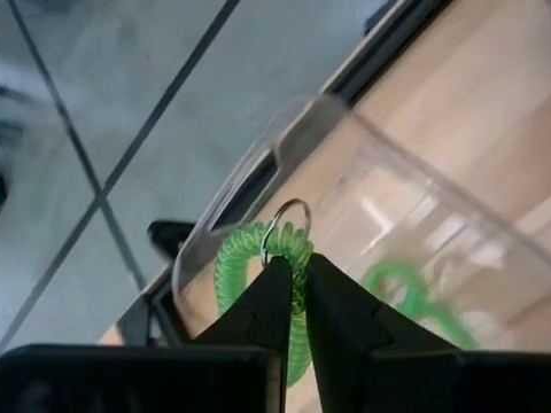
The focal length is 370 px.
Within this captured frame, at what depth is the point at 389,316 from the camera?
7.0 centimetres

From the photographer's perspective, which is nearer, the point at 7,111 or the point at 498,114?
the point at 498,114

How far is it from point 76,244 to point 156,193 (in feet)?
2.488

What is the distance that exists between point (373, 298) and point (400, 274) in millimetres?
233

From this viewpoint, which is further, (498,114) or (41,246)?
(41,246)

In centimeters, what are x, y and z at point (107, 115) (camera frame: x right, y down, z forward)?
(-96.8, -52.5, 207.8)

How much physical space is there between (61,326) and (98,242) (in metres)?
0.611

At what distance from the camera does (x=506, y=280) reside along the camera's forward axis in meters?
0.259

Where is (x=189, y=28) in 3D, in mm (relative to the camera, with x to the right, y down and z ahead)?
(-413, -857, 1763)

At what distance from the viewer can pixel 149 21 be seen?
1.953m

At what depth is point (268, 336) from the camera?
61 millimetres

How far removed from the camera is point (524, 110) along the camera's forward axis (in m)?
0.263

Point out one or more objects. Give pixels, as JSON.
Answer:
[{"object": "green spring keychain", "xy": [253, 266]}]

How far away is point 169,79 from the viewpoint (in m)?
1.810

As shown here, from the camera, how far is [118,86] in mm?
2049

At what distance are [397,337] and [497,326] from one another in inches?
9.60

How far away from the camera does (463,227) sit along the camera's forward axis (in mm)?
276

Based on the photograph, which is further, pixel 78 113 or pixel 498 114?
pixel 78 113
